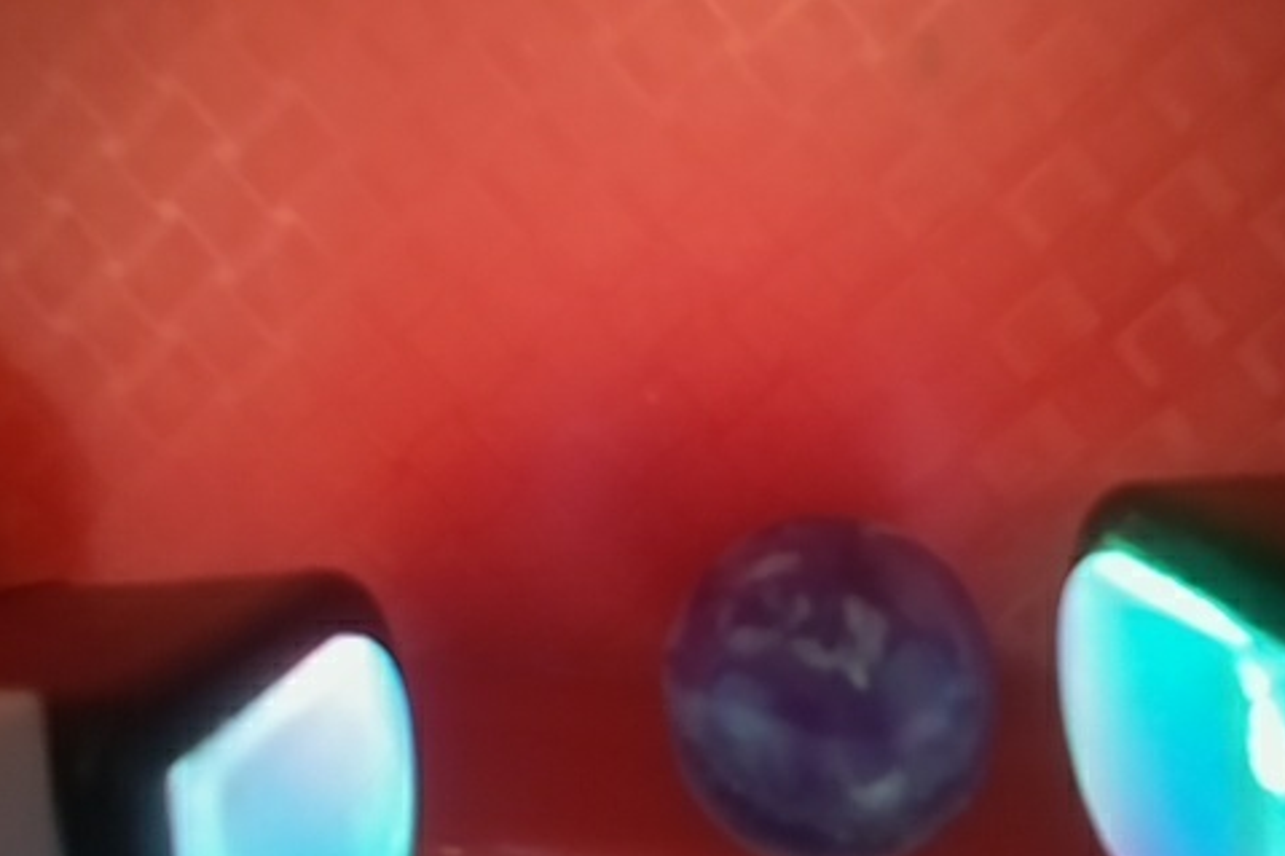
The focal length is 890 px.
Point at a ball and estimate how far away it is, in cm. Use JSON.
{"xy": [827, 661], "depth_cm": 6.1}
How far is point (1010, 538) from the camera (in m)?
0.08
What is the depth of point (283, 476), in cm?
8.2
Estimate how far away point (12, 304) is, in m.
0.08
